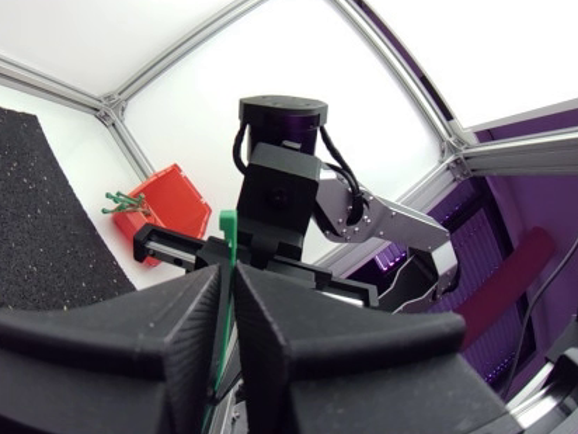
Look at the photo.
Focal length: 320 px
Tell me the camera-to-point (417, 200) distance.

approx. 0.831 m

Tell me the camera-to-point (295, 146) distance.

approx. 0.210 m

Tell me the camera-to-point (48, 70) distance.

approx. 0.478 m

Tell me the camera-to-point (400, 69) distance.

approx. 0.792 m

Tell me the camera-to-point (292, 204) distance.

approx. 0.190 m

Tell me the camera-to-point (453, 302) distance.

approx. 2.712 m

